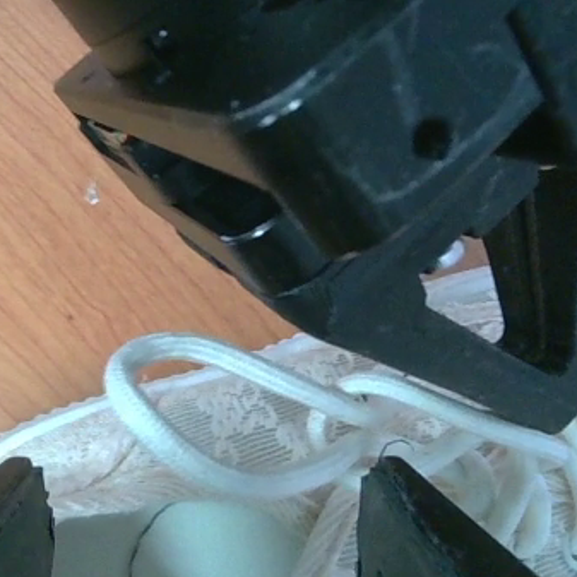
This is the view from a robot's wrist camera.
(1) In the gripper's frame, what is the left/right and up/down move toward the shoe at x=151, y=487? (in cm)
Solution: 1.3cm to the left / 4.8cm down
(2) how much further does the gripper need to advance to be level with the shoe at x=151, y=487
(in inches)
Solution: 2.0in
